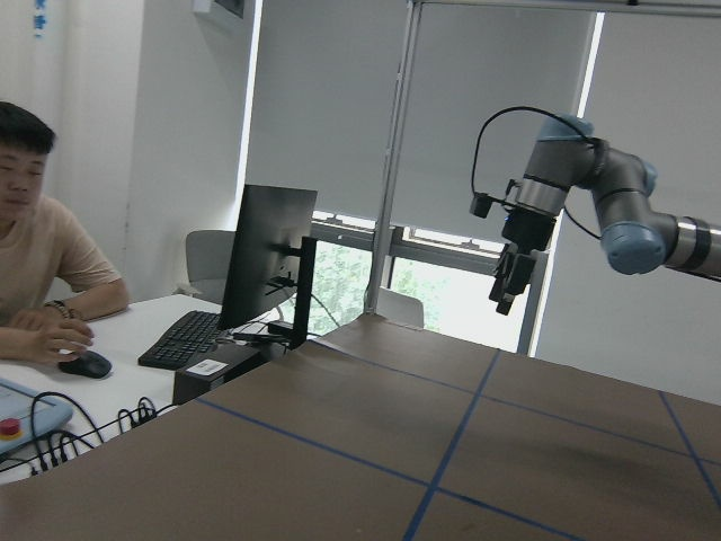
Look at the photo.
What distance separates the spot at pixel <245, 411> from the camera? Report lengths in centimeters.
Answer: From where the picture was taken, the spot at pixel <245, 411> is about 78.0cm away.
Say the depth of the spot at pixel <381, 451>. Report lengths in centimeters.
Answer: The z-distance from the camera to the spot at pixel <381, 451> is 72.7cm.
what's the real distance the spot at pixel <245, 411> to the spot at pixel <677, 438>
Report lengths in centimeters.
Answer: The distance from the spot at pixel <245, 411> to the spot at pixel <677, 438> is 73.9cm.
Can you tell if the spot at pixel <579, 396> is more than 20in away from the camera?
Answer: Yes
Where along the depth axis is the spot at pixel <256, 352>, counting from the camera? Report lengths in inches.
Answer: In this image, the depth of the spot at pixel <256, 352> is roughly 40.2in.
